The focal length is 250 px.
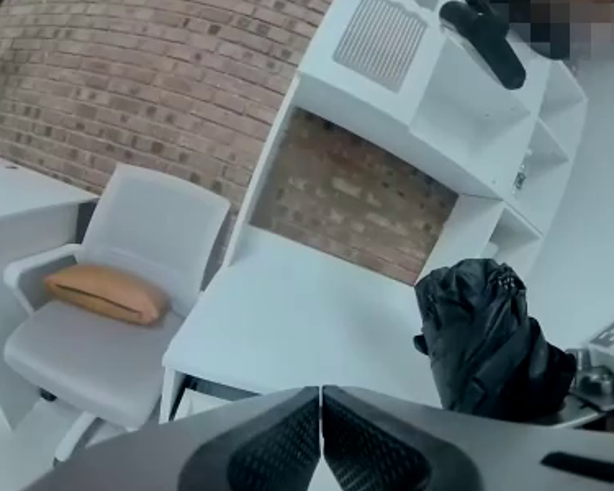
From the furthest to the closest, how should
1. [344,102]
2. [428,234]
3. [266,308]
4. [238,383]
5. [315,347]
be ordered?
1. [428,234]
2. [344,102]
3. [266,308]
4. [315,347]
5. [238,383]

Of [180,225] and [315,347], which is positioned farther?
[180,225]

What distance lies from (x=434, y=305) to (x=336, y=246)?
792 mm

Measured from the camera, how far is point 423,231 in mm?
974

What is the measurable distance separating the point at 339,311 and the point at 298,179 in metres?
0.49

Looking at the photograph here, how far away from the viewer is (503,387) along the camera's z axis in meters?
0.12

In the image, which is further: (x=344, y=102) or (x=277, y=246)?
(x=277, y=246)

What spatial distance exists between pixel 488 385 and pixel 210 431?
0.16m

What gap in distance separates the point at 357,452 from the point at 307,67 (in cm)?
64.0

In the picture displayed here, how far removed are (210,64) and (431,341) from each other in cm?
100.3

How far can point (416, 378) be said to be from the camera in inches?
17.17

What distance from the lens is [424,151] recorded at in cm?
64.0

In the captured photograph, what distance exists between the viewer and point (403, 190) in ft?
3.02

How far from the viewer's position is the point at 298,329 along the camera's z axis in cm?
46.3

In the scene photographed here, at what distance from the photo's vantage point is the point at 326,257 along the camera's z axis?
33.96 inches

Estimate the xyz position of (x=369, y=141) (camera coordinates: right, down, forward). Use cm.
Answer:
(22.2, -38.3, 86.1)

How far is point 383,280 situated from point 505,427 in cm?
87.8

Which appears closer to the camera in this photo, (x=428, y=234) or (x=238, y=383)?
(x=238, y=383)

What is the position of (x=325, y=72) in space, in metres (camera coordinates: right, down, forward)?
(0.036, -0.391, 0.505)

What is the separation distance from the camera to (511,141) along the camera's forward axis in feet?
2.15

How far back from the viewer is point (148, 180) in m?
0.78

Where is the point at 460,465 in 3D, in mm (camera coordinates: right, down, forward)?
(39, 55, 41)

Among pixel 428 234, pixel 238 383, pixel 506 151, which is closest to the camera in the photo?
pixel 238 383
